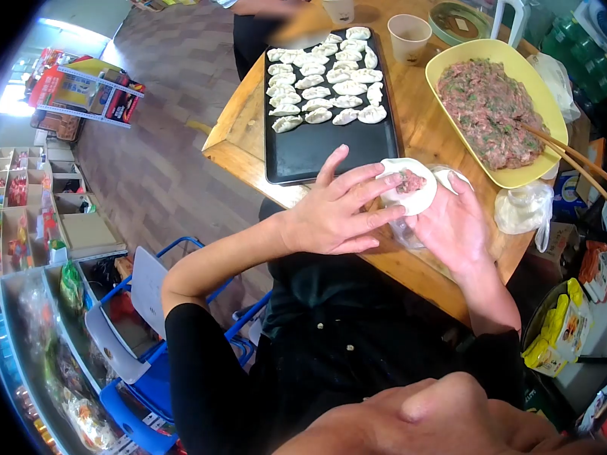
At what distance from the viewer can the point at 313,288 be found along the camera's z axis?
1.409 feet

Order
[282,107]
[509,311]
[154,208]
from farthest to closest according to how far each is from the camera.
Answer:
[154,208] → [282,107] → [509,311]

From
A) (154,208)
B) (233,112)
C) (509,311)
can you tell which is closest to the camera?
(509,311)

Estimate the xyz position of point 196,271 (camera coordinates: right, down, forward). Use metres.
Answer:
(-0.156, 0.062, 0.309)

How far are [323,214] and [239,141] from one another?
277 mm

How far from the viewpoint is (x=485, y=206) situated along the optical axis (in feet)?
0.990

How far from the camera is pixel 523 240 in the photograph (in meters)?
0.283

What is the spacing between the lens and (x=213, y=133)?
0.451 meters

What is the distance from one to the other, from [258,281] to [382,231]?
0.900 m

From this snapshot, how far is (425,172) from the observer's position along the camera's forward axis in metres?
0.260

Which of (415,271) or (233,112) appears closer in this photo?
(415,271)

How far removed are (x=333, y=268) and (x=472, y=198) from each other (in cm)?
28.0

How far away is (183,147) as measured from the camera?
1.237 metres

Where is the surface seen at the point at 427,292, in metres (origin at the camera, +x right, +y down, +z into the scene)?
(0.208, 0.111, 0.346)

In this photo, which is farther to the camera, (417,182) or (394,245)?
(394,245)

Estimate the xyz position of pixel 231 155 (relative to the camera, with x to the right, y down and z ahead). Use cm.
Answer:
(-14.8, -14.5, 44.0)

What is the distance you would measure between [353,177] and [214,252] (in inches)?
8.39

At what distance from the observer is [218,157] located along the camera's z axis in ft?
1.476

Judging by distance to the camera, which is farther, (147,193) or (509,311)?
(147,193)

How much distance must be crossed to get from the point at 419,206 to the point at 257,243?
0.702 ft

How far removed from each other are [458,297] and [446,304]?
0.026 metres

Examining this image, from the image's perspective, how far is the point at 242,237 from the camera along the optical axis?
314 mm

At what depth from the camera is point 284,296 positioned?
52.6 centimetres
